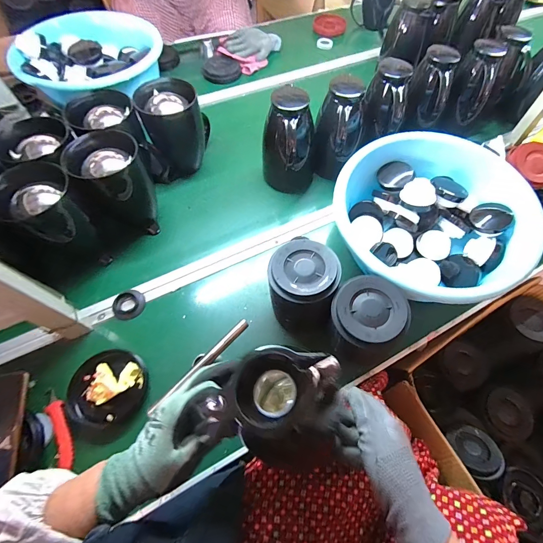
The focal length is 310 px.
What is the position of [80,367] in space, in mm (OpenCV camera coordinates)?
(-315, 159, 556)

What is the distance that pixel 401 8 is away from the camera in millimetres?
800

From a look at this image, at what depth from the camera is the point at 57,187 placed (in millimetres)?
579

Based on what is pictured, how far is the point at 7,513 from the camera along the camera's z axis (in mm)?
279

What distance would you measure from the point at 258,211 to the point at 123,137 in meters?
0.304

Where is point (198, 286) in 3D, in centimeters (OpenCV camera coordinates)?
(-14.5, 2.9, 64.8)

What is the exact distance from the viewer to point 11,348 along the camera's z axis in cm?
58.5

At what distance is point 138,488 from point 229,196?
23.34 inches

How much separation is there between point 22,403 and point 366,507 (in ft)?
1.710

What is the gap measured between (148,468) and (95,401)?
261mm

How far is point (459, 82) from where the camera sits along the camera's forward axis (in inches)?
28.65

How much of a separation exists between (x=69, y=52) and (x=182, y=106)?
36.2cm

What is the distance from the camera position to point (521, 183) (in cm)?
56.0

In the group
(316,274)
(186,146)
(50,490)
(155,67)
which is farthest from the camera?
(155,67)

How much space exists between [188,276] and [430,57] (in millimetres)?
737

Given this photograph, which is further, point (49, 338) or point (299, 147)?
point (299, 147)

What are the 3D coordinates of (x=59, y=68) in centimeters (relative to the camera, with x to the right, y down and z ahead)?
(-49.8, -48.5, 77.3)

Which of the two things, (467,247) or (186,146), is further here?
(186,146)

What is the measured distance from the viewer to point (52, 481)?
0.337 meters

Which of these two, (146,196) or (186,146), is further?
(186,146)

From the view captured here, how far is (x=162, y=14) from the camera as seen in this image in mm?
1075

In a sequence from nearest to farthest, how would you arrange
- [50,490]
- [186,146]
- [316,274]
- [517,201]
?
[50,490], [316,274], [517,201], [186,146]

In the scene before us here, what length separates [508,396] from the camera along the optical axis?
0.677 m
